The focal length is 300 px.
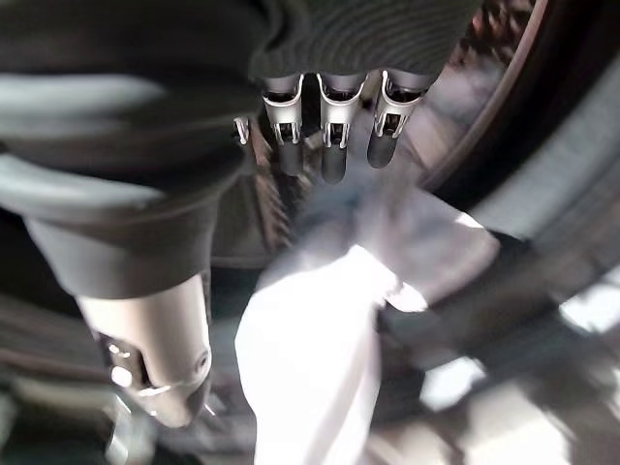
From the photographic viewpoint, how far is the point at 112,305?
0.07m

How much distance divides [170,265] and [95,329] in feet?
0.09

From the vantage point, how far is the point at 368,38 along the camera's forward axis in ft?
0.22

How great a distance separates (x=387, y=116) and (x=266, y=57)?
0.07 meters

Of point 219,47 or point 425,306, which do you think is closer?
point 219,47

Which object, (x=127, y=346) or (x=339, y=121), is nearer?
(x=127, y=346)

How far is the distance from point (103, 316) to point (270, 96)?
103 millimetres

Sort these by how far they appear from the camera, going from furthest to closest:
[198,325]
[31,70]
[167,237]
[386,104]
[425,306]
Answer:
[425,306]
[386,104]
[198,325]
[167,237]
[31,70]

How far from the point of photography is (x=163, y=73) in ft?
0.15

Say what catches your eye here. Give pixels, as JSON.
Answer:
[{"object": "white cloth", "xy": [310, 368]}]

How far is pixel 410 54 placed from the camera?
7.4 cm

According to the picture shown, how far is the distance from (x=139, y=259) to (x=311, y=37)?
0.06 meters

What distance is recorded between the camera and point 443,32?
6.9 cm

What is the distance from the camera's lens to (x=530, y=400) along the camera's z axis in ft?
0.65

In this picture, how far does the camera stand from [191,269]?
0.07m

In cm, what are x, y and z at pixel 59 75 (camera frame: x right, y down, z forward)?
(-3.2, -2.3, 4.1)

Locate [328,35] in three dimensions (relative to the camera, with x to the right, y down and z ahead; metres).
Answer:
(0.007, -0.045, 0.065)

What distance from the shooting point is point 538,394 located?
0.20m
